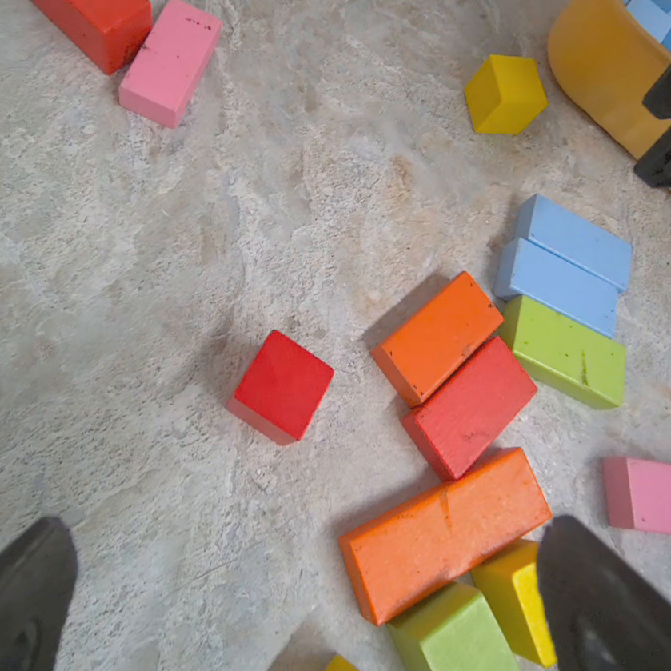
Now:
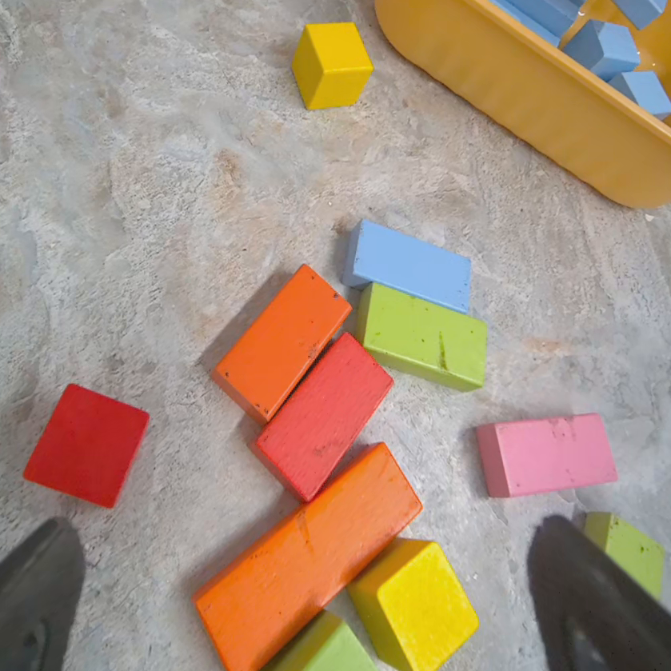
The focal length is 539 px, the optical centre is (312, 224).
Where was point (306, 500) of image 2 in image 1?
[451, 478]
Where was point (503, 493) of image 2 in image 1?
[626, 523]
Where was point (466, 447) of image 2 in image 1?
[592, 474]
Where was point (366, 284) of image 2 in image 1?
[516, 296]
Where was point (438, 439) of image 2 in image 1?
[566, 460]
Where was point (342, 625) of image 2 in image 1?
[478, 596]
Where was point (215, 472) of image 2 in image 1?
[366, 437]
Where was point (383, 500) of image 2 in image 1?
[516, 499]
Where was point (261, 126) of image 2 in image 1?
[432, 140]
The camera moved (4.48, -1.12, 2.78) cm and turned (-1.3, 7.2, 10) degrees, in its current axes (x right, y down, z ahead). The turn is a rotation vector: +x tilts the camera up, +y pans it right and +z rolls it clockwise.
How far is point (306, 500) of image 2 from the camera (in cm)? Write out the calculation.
Same point in image 1: (451, 478)
Lens distortion: small, but non-square pixels can throw off triangulation
Depth by eye ≈ 19.6 cm
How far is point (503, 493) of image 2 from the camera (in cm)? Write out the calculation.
Same point in image 1: (626, 523)
Lens distortion: small, but non-square pixels can throw off triangulation
Depth by eye ≈ 22.3 cm
